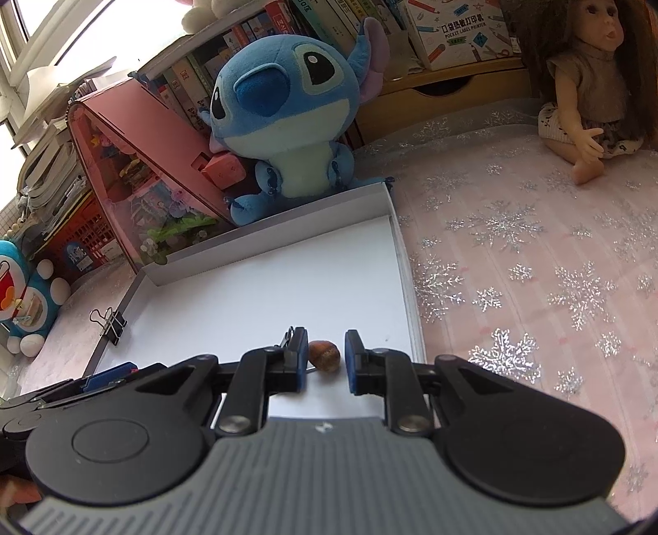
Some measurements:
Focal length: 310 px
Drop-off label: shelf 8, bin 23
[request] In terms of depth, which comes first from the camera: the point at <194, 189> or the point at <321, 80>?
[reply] the point at <321, 80>
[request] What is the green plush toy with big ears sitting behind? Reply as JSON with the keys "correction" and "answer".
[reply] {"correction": "The plush toy with big ears is blue, not green.", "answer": "It is sitting behind the white tray."}
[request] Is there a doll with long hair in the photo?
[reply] Yes, a doll with long brown hair sits at the upper right.
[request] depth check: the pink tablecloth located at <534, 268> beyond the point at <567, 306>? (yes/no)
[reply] yes
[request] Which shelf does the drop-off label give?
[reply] The drop-off label gives shelf 8.
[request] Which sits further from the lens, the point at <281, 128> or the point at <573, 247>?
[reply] the point at <281, 128>
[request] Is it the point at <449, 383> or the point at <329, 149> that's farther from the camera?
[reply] the point at <329, 149>
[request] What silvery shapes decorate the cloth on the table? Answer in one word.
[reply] Snowflakes
